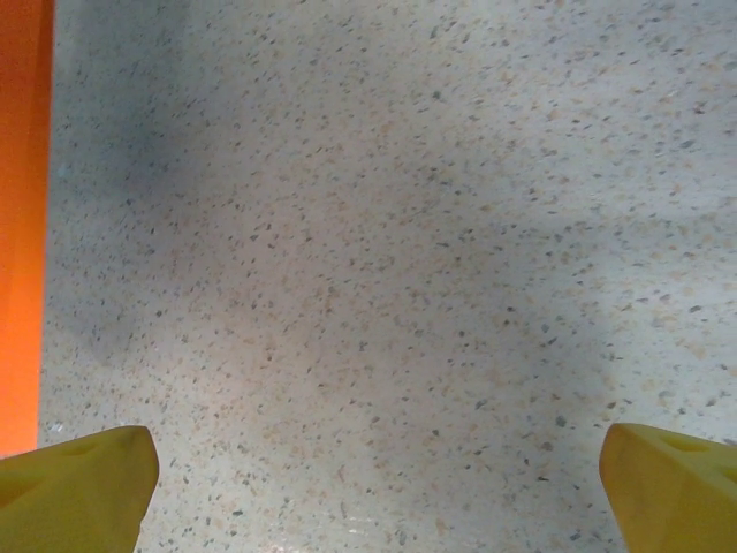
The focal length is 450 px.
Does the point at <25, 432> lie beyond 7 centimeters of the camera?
yes
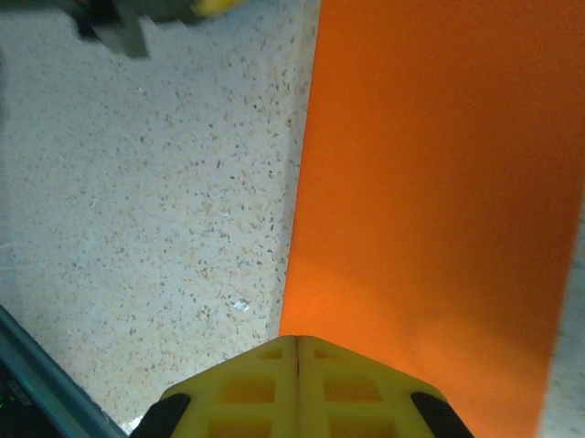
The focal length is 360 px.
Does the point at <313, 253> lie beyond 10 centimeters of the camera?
yes
